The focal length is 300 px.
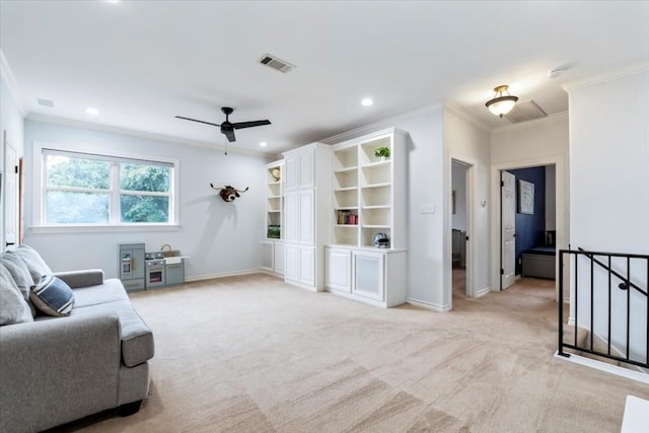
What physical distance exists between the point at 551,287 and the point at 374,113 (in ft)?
14.0

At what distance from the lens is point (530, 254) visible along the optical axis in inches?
242

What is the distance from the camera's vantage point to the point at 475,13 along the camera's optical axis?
2232 mm

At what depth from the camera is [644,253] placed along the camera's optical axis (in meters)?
2.89

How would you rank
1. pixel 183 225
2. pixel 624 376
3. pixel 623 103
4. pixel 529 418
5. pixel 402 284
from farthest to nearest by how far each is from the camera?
1. pixel 183 225
2. pixel 402 284
3. pixel 623 103
4. pixel 624 376
5. pixel 529 418

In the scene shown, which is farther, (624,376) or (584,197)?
(584,197)

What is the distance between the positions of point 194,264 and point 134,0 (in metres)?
4.65

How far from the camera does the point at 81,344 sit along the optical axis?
1727 mm

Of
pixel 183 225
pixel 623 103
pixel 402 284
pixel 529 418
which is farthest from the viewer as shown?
pixel 183 225

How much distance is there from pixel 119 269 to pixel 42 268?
89.8 inches

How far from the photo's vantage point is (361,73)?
3.17m

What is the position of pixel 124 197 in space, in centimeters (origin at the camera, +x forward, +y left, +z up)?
(525, 346, 33)

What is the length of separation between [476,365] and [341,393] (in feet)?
3.91

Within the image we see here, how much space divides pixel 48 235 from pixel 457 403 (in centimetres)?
571

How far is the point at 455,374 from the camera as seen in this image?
92.3 inches

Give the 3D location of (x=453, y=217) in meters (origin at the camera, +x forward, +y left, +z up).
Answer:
(8.09, -3.44, -0.03)

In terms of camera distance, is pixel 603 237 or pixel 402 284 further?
pixel 402 284

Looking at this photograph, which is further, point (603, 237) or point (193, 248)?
point (193, 248)

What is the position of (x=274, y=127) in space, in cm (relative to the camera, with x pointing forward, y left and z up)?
(504, 83, 148)

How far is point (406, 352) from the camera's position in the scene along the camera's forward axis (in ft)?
8.96

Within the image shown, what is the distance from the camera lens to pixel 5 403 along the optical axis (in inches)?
60.7

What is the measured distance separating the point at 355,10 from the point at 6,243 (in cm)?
431

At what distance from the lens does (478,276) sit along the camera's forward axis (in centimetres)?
473
